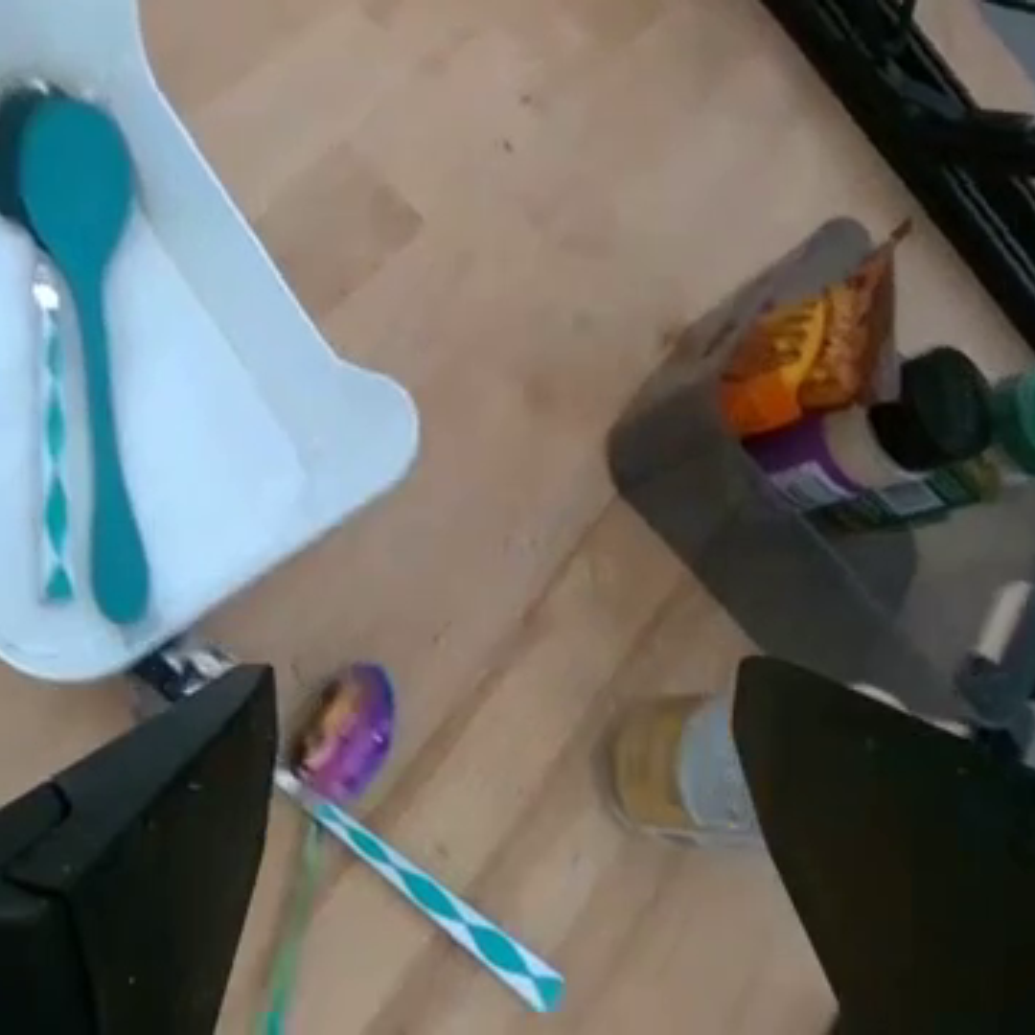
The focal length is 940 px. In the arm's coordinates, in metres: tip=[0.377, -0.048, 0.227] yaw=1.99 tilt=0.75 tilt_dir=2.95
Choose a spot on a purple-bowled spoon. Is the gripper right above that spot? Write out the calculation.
Purple-bowled spoon: at (352, 728)
Going straight down, the gripper lands at: (119, 731)
Offset right in the image ≈ 0.074 m
Offset up in the image ≈ 0.001 m
Image right, in the arm's axes = (cos(yaw), sin(yaw)) = (cos(1.99), sin(1.99)) = (-0.407, 0.913)
Image up, in the arm's axes = (-sin(yaw), cos(yaw)) = (-0.913, -0.407)
Move = offset right × image right + offset up × image up = 0.074 × (-0.407, 0.913) + 0.001 × (-0.913, -0.407) = (-0.031, 0.067) m
Target = tip + move = (0.377, -0.048) + (-0.031, 0.067) = (0.346, 0.019) m
Distance to move = √((-0.031)² + 0.067²) = 0.074 m
Lined up (within 0.02 m)? 0.074 ≥ 0.02, so no
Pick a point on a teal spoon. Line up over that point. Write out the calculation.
Teal spoon: at (81, 196)
Going straight down, the gripper lands at: (119, 731)
Offset right in the image ≈ -0.029 m
Offset up in the image ≈ 0.178 m
Image right, in the arm's axes = (cos(yaw), sin(yaw)) = (cos(1.99), sin(1.99)) = (-0.407, 0.913)
Image up, in the arm's axes = (-sin(yaw), cos(yaw)) = (-0.913, -0.407)
Move = offset right × image right + offset up × image up = -0.029 × (-0.407, 0.913) + 0.178 × (-0.913, -0.407) = (-0.151, -0.099) m
Target = tip + move = (0.377, -0.048) + (-0.151, -0.099) = (0.226, -0.147) m
Distance to move = √((-0.151)² + (-0.099)²) = 0.181 m
Already lined up (within 0.02 m)? 0.181 ≥ 0.02, so no
